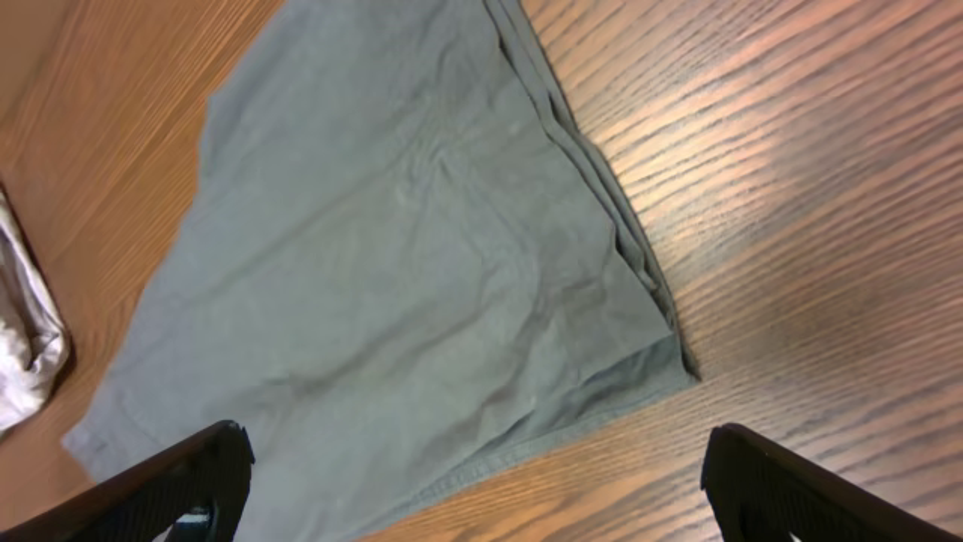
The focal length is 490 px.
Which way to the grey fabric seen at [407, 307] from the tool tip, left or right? left
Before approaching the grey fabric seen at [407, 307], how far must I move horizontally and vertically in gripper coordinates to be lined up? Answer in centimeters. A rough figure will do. 5 cm left, 8 cm down
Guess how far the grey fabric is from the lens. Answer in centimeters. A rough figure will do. 31 cm
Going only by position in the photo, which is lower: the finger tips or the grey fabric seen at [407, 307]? the finger tips
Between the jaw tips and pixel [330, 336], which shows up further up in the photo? pixel [330, 336]
